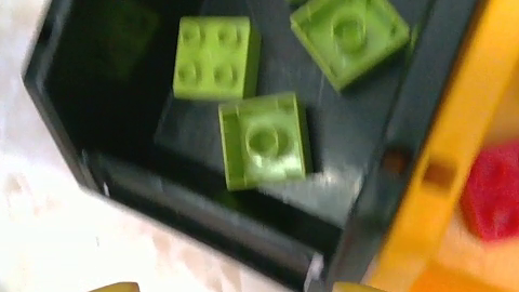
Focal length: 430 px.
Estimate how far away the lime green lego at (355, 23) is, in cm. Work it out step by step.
Real size ≈ 3.3 cm
Opposite edges: (312, 55), (388, 1)
Size in the image = √((388 - 312)² + (55 - 1)²) = 93 px
Distance from the camera = focal length · real size / size in the image = 430 · 3.3 / 93 = 15.3 cm
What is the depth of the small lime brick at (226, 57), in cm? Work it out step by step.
Real size ≈ 3.5 cm
Opposite edges: (176, 56), (258, 59)
Size in the image = √((258 - 176)² + (59 - 56)²) = 82 px
Distance from the camera = focal length · real size / size in the image = 430 · 3.5 / 82 = 18.4 cm
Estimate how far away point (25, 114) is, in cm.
23.6
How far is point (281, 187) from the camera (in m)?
0.184
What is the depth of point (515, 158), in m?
0.139
